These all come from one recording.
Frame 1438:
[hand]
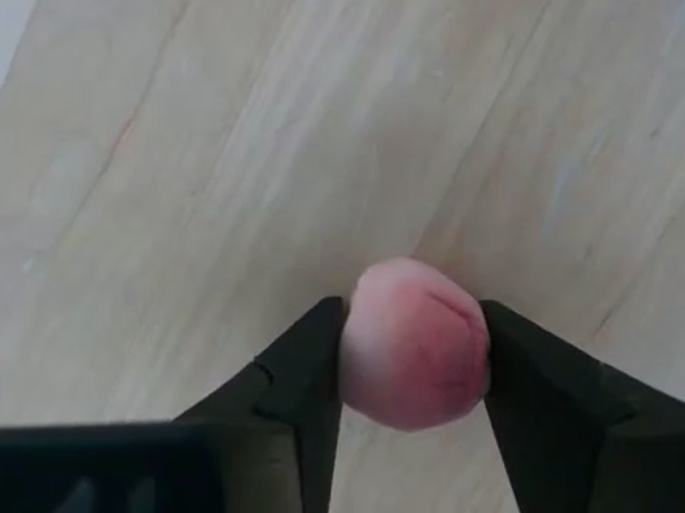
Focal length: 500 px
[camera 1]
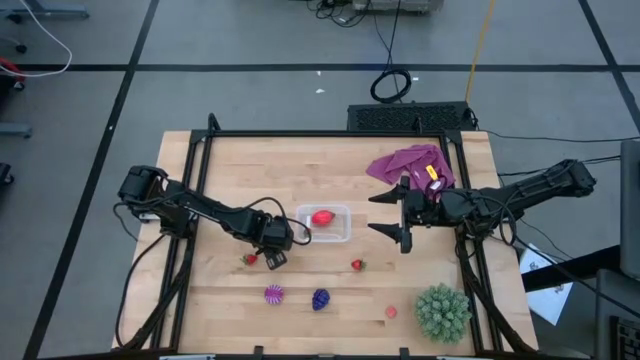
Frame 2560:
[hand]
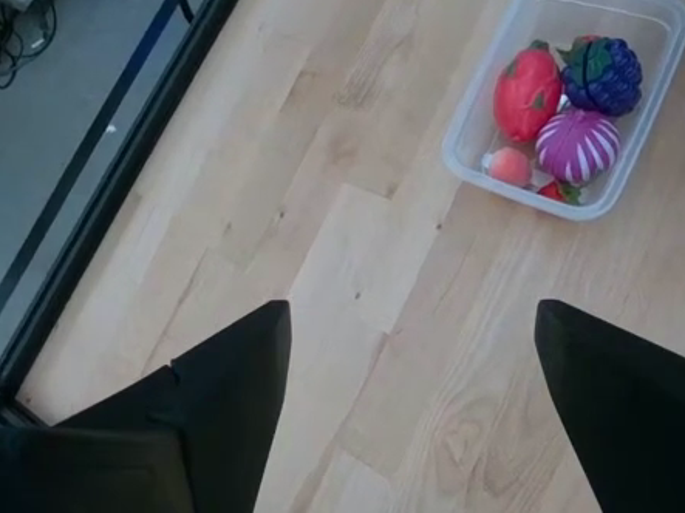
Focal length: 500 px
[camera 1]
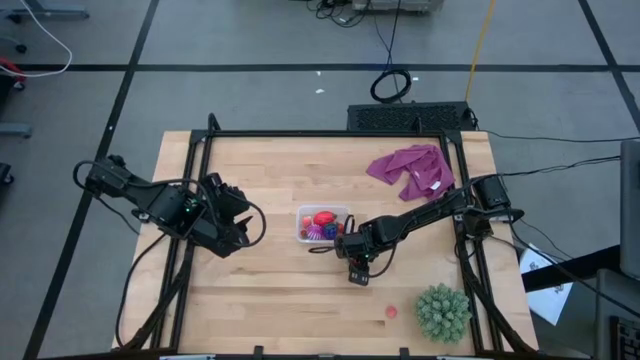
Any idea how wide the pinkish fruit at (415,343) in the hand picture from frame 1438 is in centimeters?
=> 2.7 centimeters
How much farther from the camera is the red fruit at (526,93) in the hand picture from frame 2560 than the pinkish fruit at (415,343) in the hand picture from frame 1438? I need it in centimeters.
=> 26.7 centimeters
